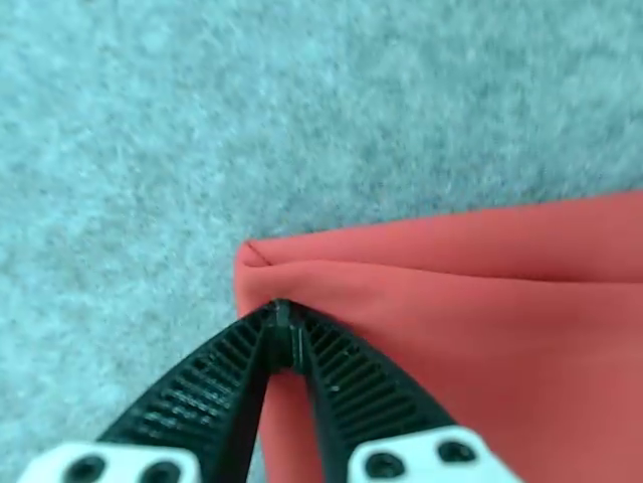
In this photo, does the red shirt near (482, 332) lie less than 21 cm from the point the shot was taken from? True or false? true
Does the point at (161, 410) lie beyond 14 cm of the camera? True or false? false
Depth of the point at (377, 338) from the viewer in centimeters? 12 cm
Find the depth of the point at (323, 280). Report lengths in centimeters. 12 cm
